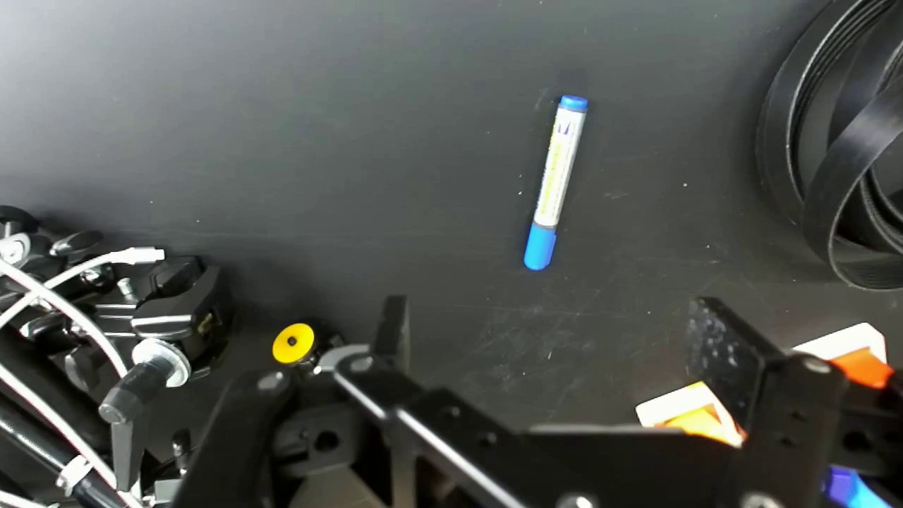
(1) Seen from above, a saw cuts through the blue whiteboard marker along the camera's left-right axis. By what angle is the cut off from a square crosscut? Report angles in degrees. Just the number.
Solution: 10
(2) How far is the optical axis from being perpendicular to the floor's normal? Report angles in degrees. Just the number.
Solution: 61
